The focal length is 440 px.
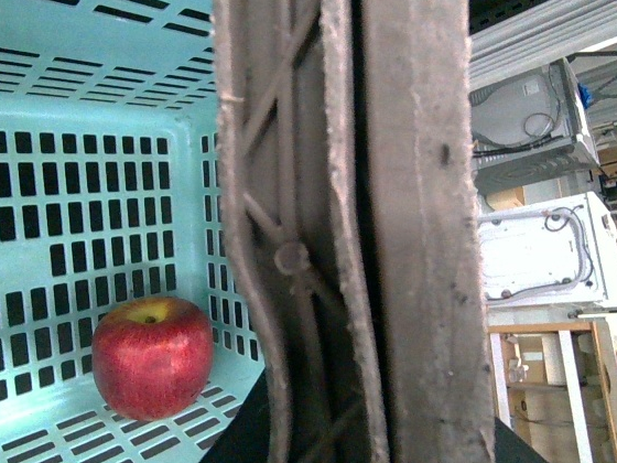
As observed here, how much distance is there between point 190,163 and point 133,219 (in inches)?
2.38

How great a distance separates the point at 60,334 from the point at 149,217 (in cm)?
10.0

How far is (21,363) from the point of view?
28.4 centimetres

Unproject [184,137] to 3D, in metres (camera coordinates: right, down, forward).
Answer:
(-0.096, -0.073, 0.338)

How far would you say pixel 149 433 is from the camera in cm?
27.9

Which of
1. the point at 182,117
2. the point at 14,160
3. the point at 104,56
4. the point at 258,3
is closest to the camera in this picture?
the point at 258,3

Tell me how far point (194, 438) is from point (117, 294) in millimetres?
116

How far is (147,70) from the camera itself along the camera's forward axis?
0.241m

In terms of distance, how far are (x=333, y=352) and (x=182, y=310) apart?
0.235 meters

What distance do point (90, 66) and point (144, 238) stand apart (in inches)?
5.30

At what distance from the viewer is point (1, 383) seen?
27.9 centimetres

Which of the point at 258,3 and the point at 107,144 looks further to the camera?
the point at 107,144

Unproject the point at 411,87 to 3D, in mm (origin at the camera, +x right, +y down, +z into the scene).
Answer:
(18, -25, 75)

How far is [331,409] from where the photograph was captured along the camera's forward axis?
0.083 metres

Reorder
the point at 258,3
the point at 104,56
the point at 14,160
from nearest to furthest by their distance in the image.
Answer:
the point at 258,3
the point at 104,56
the point at 14,160

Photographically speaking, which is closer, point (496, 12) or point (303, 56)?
point (303, 56)

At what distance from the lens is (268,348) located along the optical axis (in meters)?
0.082

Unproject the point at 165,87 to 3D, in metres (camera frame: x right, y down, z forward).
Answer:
(-0.088, -0.089, 0.269)

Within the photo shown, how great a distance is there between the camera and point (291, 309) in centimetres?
8.4

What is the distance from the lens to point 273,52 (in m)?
0.079

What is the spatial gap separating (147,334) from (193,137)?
151 mm

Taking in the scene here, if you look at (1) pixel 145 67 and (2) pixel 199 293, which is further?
(2) pixel 199 293

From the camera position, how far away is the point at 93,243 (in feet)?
0.996
